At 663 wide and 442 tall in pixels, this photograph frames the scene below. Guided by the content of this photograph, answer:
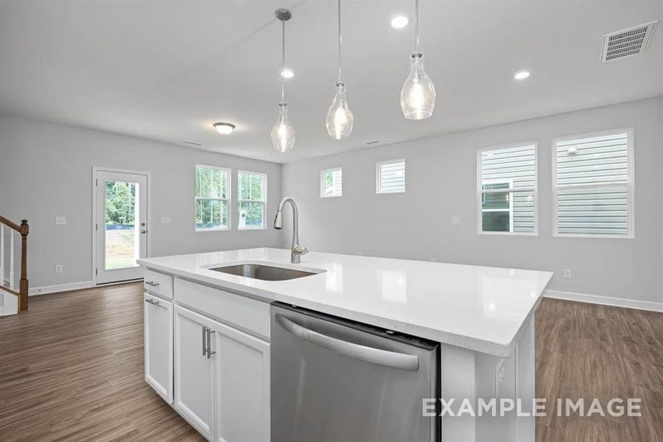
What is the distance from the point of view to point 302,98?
3.75 m

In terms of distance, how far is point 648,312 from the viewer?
369 centimetres

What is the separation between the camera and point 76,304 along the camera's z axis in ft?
13.4

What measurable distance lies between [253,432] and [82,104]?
4.52 m

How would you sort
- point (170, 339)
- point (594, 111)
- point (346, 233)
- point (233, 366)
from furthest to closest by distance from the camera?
point (346, 233) > point (594, 111) > point (170, 339) > point (233, 366)

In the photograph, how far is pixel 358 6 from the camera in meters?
2.14

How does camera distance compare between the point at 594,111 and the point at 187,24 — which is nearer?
the point at 187,24

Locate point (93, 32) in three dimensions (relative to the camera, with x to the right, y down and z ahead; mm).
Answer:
(-1844, -1461, 2416)

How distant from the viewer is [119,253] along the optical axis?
5.35 m

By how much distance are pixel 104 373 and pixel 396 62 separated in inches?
138

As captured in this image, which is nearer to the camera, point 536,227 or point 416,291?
point 416,291

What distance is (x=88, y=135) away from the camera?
16.5 ft

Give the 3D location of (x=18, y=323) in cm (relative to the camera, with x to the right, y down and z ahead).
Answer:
(-338, 111, 335)

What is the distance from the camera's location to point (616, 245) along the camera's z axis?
3.96 meters

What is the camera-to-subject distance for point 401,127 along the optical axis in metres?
4.96

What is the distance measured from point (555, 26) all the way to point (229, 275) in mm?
2930

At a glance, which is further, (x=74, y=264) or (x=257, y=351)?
(x=74, y=264)

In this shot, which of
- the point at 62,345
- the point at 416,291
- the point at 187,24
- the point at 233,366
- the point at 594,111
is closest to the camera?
the point at 416,291

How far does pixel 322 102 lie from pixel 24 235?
13.4ft

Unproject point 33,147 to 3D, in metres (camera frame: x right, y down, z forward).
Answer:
(-4.34, -1.07, 4.54)

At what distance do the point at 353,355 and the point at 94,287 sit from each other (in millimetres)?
5706

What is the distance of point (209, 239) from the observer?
6664 millimetres

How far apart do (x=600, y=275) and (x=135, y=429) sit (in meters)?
5.17
